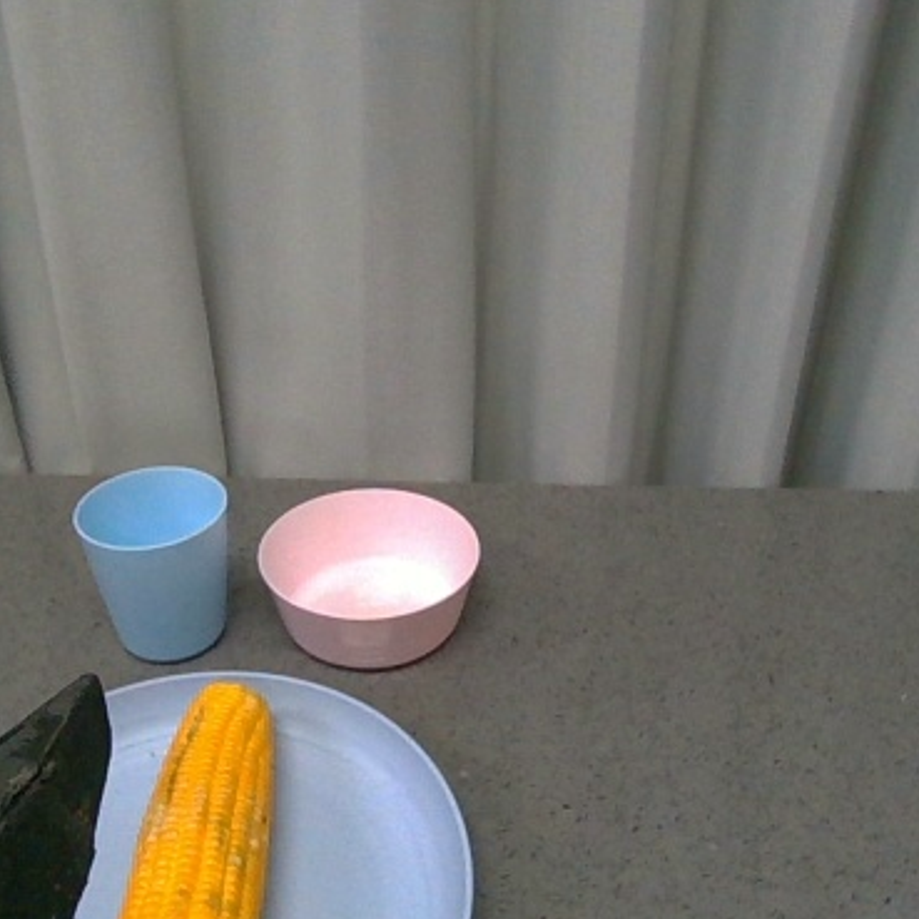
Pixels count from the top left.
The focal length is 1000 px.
Input: Should the gripper head right in the camera's view if it wants to get sideways closer to the corn?
Output: no
Input: After a vertical cut through the gripper's center, which piece, right or left, should I keep to hold on to the corn?
Output: left
Input: Would a line sliding down from the top of the photo reach the corn before the cup?
Output: no
Input: Which side edge, left or right, would the cup leave the frame through if it took the shortest horizontal path out?
Output: left
